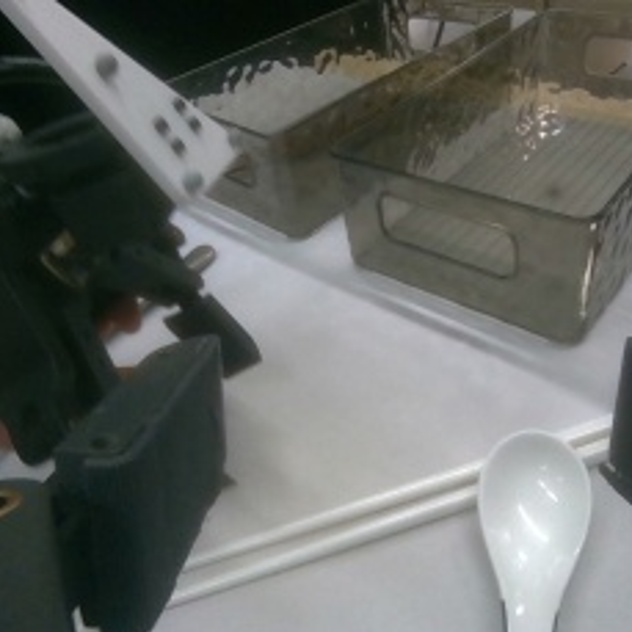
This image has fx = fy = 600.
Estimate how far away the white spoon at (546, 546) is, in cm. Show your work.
Real size ≈ 3.4 cm
Edges: (487, 546), (580, 546)
Size in the image = 580 − 487 = 93 px
Distance = focal length × real size / size in the image = 600 × 3.4 / 93 = 21.9 cm
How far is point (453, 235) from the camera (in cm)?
32.0
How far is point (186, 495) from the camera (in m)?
0.077
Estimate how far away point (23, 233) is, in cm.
17.5
